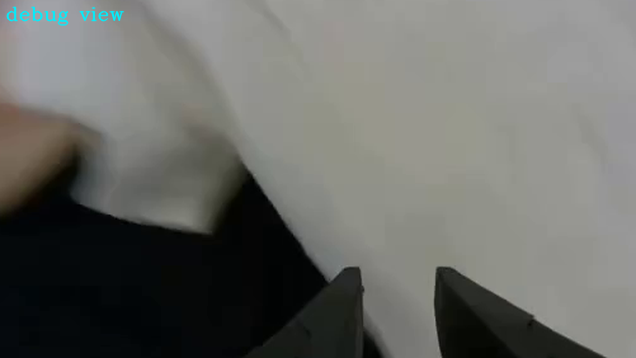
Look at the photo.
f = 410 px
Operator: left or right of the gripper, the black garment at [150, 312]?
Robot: left
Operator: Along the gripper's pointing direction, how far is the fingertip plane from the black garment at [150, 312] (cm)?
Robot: 6.7
